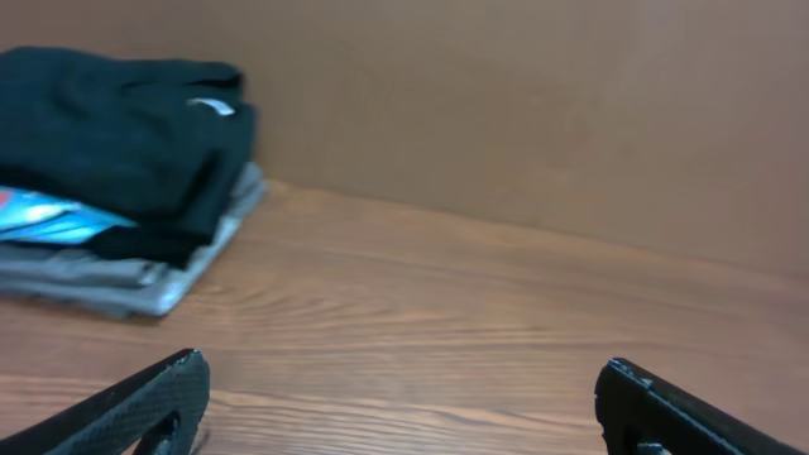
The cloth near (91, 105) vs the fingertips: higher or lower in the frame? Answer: higher
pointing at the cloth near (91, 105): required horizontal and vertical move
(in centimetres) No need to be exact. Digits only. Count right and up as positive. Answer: (-28, +1)
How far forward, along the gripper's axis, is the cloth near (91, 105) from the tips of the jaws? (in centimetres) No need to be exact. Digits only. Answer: 30
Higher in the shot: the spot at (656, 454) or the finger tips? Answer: the finger tips
